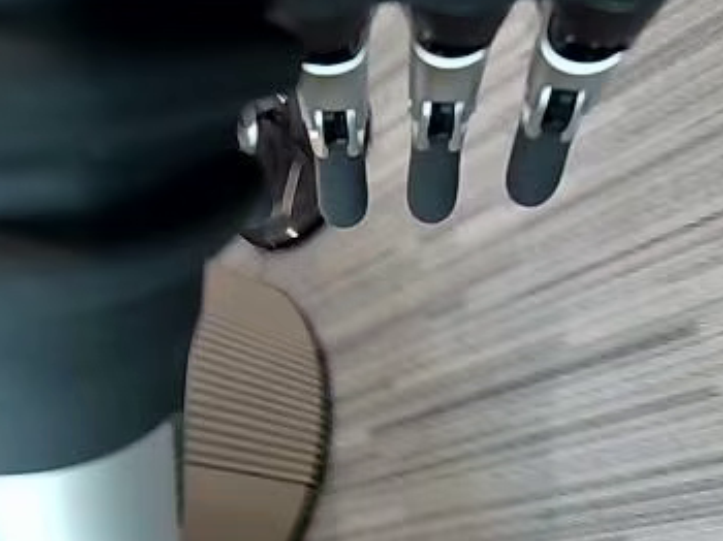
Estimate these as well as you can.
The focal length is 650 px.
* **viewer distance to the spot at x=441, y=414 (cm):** 78.6
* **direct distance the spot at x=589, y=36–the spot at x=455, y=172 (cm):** 5.8
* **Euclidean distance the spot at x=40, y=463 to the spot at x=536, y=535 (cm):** 69.5
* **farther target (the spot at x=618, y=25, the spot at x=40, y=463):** spot at x=618, y=25
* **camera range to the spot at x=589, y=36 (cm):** 12.5
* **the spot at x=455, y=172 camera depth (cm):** 17.9
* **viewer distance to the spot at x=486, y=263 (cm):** 82.7
